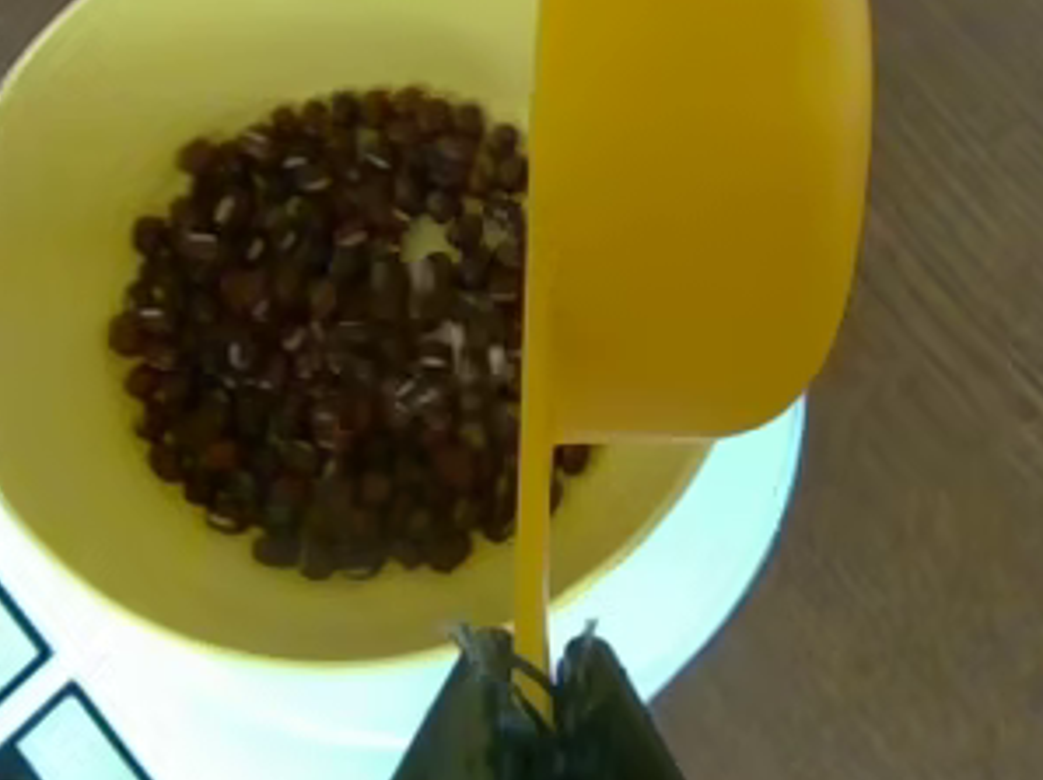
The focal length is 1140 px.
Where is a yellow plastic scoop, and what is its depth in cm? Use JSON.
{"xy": [708, 61], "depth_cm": 10.1}
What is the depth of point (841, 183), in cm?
10.2
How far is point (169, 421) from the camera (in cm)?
19.3
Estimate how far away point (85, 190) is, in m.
0.188
